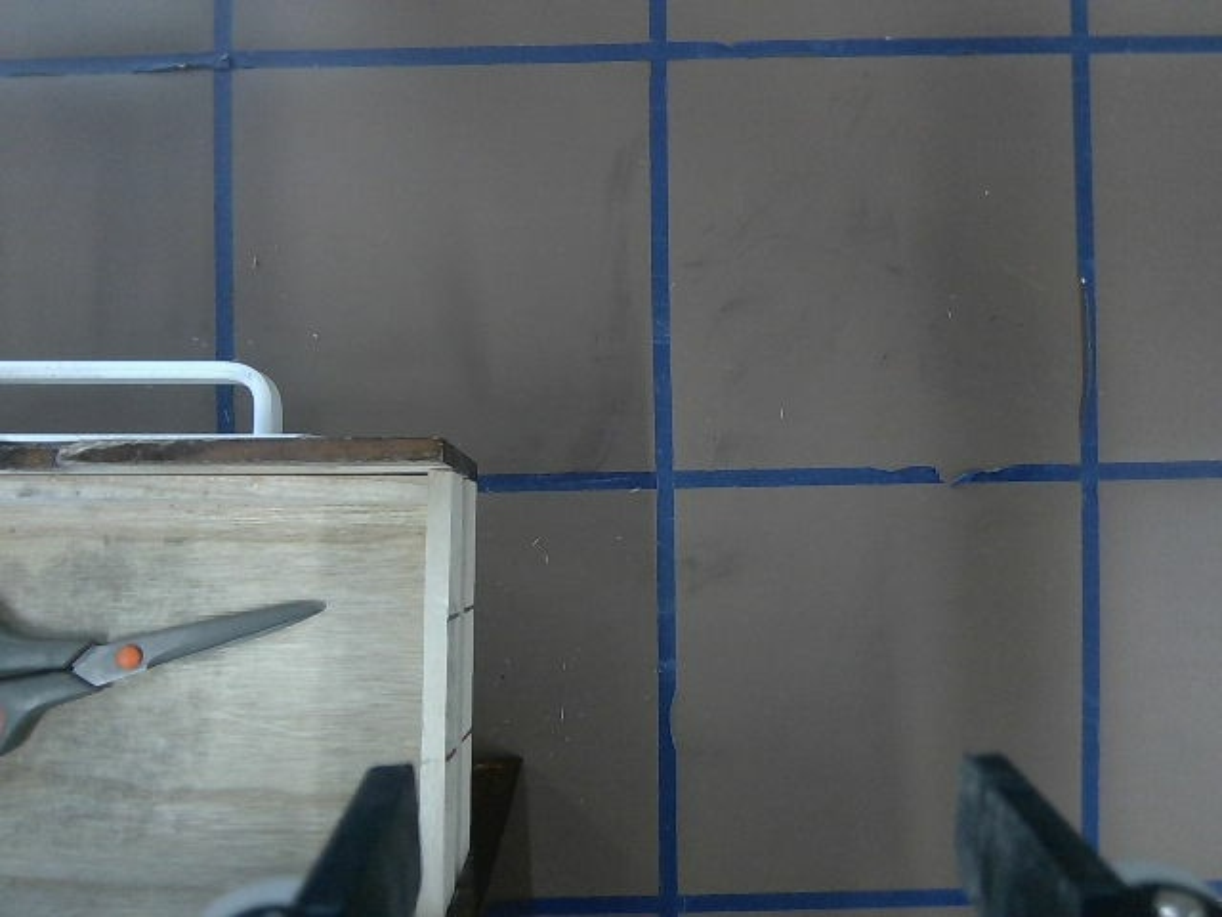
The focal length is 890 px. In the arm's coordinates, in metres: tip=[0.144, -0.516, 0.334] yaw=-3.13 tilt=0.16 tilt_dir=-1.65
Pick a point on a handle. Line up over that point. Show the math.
Handle: pixel (14, 371)
Going straight down, the gripper lands at: (635, 598)
Offset right in the picture ≈ -0.247 m
Offset up in the picture ≈ 0.110 m
Picture right, in the arm's axes = (cos(yaw), sin(yaw)) = (cos(-3.13), sin(-3.13)) = (-1.000, -0.012)
Picture up, in the arm's axes = (-sin(yaw), cos(yaw)) = (0.012, -1.000)
Move = offset right × picture right + offset up × picture up = -0.247 × (-1.000, -0.012) + 0.110 × (0.012, -1.000) = (0.248, -0.107) m
Goal = tip + move = (0.144, -0.516) + (0.248, -0.107) = (0.392, -0.623) m
Distance to move = √(0.248² + (-0.107)²) = 0.270 m
Lined up before the move (within 0.02 m)? 0.270 ≥ 0.02, so no
